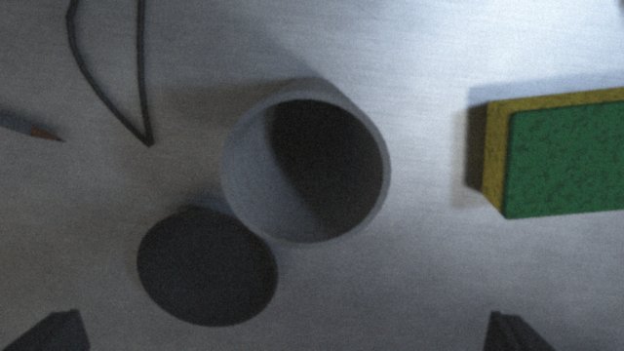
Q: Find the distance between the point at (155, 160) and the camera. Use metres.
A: ~0.26m
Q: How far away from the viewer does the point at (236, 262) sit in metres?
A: ~0.29m
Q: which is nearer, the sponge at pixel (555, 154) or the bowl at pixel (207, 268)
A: The sponge
